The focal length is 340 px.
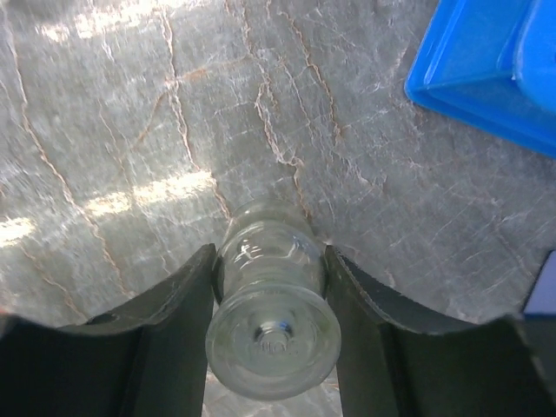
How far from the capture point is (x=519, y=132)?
0.15 m

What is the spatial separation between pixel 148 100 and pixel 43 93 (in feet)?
0.16

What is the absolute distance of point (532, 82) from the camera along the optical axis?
0.268 ft

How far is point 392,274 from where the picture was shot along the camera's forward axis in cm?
18.8

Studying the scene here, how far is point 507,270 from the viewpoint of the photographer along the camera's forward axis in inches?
7.47

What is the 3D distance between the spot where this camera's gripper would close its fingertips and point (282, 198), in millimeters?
37

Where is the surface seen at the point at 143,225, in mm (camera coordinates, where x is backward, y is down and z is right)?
(-177, 8, -69)

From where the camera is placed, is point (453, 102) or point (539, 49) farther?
point (453, 102)

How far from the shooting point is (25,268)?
7.12 inches

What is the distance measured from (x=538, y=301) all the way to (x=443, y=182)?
8.8 cm

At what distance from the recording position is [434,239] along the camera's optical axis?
0.18 m

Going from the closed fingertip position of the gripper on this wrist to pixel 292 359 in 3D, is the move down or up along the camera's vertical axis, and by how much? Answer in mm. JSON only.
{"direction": "down", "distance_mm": 24}

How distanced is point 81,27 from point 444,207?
7.72 inches

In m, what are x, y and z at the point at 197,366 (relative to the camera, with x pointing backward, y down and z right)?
(-0.098, 0.045, -0.023)

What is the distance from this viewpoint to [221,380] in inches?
3.96

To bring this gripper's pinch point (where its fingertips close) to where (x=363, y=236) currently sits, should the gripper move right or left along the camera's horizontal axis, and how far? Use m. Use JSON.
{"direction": "right", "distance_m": 0.048}

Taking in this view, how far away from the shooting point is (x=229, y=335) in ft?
0.32

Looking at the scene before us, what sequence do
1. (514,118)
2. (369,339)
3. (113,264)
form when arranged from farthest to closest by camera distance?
(113,264), (514,118), (369,339)

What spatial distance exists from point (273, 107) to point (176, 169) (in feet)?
0.19

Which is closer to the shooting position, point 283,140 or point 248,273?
point 248,273

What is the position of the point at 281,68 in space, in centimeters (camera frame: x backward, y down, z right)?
(-15.8, -6.6, 0.2)

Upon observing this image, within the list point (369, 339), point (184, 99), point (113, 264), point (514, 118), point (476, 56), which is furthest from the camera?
point (113, 264)

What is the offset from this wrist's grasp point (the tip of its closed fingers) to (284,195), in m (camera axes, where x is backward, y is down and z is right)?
(-0.026, -0.028, 0.006)

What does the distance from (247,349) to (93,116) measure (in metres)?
0.13

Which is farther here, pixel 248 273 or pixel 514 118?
pixel 514 118

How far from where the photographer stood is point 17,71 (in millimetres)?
155

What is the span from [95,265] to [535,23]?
20.2 centimetres
